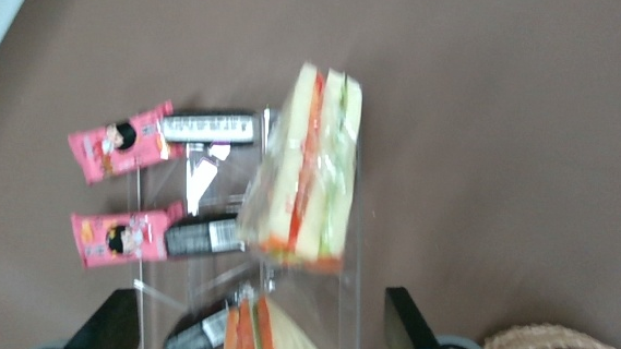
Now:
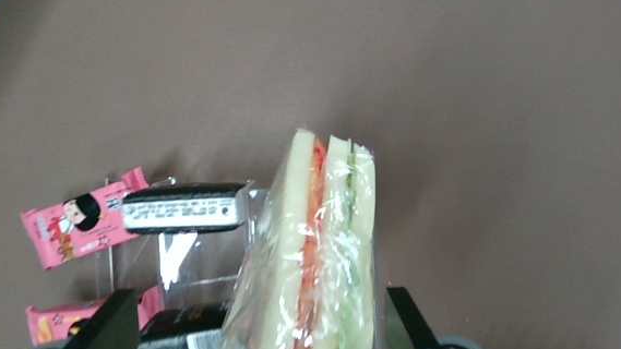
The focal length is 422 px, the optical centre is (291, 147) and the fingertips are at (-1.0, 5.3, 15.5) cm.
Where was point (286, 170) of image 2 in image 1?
[296, 89]
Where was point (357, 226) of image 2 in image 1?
[347, 128]
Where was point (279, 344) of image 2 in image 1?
[287, 194]
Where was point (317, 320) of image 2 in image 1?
[313, 185]
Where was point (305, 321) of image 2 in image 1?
[304, 184]
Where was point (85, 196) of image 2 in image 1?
[124, 124]
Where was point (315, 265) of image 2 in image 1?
[313, 151]
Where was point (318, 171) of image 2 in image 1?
[318, 93]
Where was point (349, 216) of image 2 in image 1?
[341, 124]
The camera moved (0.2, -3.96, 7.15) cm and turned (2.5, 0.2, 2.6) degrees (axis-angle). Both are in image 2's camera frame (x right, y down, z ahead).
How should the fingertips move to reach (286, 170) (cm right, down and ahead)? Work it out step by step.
Match in image 1: (296, 89)
Lens distortion: small
Without the rotation = (296, 89) rotated by (-2.5, -0.2, -2.6) degrees = (292, 108)
Shift in y = 108 - 170 = -62 px
Pixels from centre = 108 - 147 = -39 px
Depth = (focal length × move down - pixels from centre × move ahead) / shift = (422 × (-3.96) - (-39) × 7.15) / (-62) = (-1671.12 - (-278.85)) / (-62) = -1392.27 / (-62) = 22.5 cm
Right of the camera = (x - centre x) × depth / focal length = (286 - 291) × 22.5 / 422 = -0.3 cm
Down from the camera = (y - centre y) × depth / focal length = (170 - 147) × 22.5 / 422 = 1.2 cm
From the fingertips = (right, down, depth) - fingertips = (-0.3, 1.2, 22.5) - (-1.0, 5.3, 15.5) = (0.7, -4.1, 7.0) cm
If I closed now, would that point be between the fingertips? no
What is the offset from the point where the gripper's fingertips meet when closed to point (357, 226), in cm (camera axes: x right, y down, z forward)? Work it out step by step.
Match in image 1: (347, 128)
Lens distortion: small
Without the rotation = (347, 128) rotated by (-2.5, -0.2, -2.6) degrees = (345, 144)
Shift in y = 144 - 226 = -82 px
Pixels from centre = 144 - 147 = -3 px
Depth = (focal length × move down - pixels from centre × move ahead) / shift = (422 × (-3.96) - (-3) × 7.15) / (-82) = (-1671.12 - (-21.45)) / (-82) = -1649.67 / (-82) = 20.1 cm
Right of the camera = (x - centre x) × depth / focal length = (357 - 291) × 20.1 / 422 = 3.1 cm
Down from the camera = (y - centre y) × depth / focal length = (226 - 147) × 20.1 / 422 = 3.8 cm
From the fingertips = (right, down, depth) - fingertips = (3.1, 3.8, 20.1) - (-1.0, 5.3, 15.5) = (4.1, -1.5, 4.6) cm
If I closed now, would that point be between the fingertips? no
